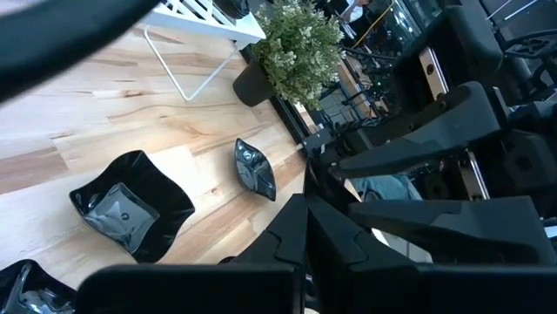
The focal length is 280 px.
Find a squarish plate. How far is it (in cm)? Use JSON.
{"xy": [130, 205], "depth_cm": 28.1}
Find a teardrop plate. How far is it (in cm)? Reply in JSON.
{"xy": [253, 167], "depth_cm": 45.2}
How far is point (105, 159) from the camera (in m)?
0.292
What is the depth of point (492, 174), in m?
0.144
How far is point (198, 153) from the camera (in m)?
0.404
